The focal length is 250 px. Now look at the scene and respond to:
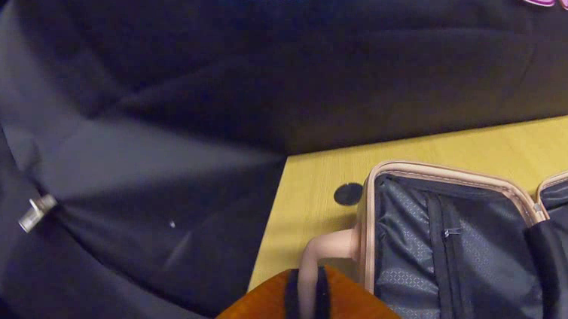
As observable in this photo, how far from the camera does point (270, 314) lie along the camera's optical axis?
7.5 cm

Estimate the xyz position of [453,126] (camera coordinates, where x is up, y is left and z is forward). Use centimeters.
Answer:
(6.9, -29.9, 35.7)

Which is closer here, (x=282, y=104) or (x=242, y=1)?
(x=242, y=1)

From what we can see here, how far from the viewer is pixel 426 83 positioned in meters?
0.303

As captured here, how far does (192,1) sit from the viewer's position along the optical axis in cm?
23.7

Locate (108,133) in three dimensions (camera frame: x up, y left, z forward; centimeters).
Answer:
(5.3, 32.0, 35.1)

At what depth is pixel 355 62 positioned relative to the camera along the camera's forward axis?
0.295 m

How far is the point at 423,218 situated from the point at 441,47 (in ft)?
0.894

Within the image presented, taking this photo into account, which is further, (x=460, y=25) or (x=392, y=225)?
(x=460, y=25)

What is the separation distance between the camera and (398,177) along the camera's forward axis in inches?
7.57

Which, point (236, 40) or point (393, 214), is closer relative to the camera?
point (393, 214)

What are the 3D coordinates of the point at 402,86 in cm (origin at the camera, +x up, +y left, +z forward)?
(12.4, -17.1, 31.3)

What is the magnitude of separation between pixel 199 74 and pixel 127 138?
0.194m

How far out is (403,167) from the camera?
0.621 ft

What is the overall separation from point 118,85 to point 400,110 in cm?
48.1

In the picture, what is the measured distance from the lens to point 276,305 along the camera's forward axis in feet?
0.269

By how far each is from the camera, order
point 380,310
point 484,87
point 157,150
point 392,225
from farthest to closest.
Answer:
point 157,150
point 484,87
point 392,225
point 380,310

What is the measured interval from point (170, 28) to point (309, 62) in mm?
207

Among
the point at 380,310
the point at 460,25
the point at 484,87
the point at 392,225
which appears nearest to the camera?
the point at 380,310

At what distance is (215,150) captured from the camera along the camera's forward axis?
0.432 meters

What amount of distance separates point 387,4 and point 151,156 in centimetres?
45.9

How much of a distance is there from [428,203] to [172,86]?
1.242 ft

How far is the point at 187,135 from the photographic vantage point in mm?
410
